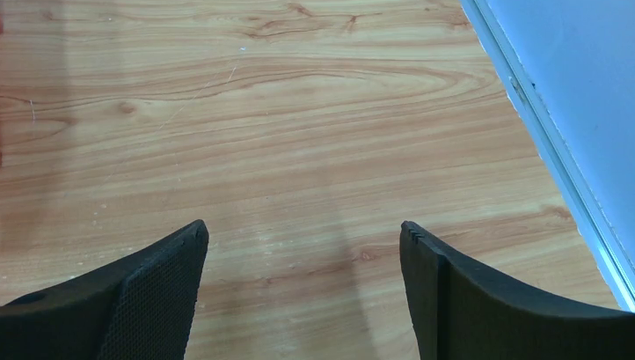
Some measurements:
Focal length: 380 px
I want to know how far point (88, 129) is from the camera. Answer: Approx. 20.7 cm
How far is point (88, 129) located from point (419, 129)? Answer: Approx. 19.9 cm
Find which of point (156, 72) and point (353, 347) lies farther from the camera. Answer: Point (156, 72)
